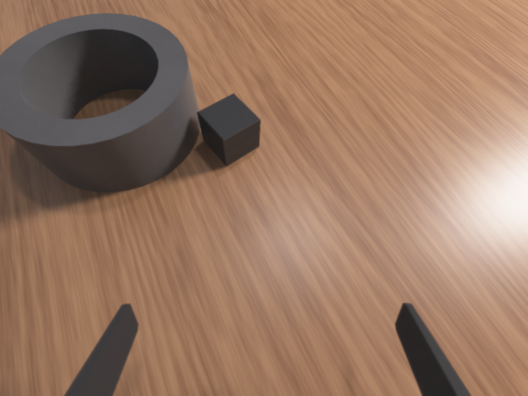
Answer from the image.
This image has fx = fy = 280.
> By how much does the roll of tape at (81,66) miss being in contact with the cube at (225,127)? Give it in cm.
About 0.5 centimeters
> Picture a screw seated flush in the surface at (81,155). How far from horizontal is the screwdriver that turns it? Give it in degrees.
About 0 deg
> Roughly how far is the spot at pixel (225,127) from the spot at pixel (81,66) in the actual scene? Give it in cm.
About 11.5 centimeters
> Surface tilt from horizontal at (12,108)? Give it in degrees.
About 0 deg
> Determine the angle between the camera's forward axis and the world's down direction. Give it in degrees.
About 27 deg
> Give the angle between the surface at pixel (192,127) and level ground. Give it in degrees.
About 90 deg
